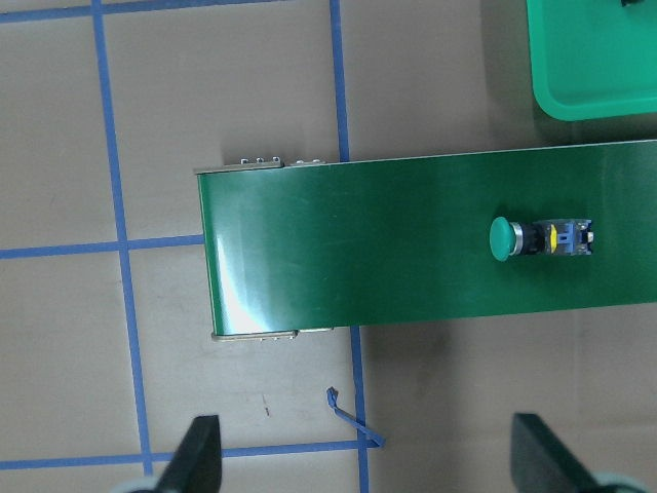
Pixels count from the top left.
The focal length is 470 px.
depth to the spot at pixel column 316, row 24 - 48.0 centimeters
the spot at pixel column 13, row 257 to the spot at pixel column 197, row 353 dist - 22.0 centimeters
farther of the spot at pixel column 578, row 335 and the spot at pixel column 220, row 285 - the spot at pixel column 578, row 335
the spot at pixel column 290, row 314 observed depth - 43.6 centimeters
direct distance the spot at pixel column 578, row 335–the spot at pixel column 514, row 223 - 18.8 centimeters
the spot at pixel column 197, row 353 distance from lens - 51.5 centimeters
